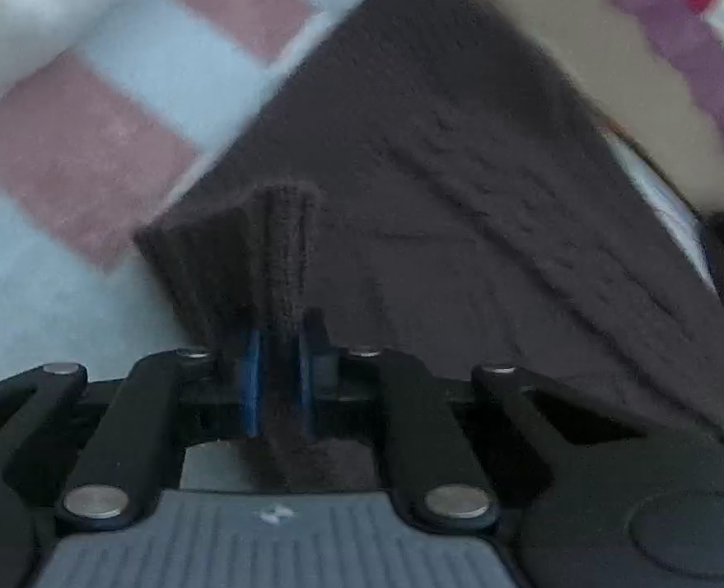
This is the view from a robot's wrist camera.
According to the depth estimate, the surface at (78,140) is 20 cm from the camera.
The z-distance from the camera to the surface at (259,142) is 24 cm.
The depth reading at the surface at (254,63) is 27 cm.
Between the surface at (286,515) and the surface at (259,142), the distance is 20 cm.
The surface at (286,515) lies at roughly 7 cm from the camera.
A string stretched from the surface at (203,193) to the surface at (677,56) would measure 41 cm.
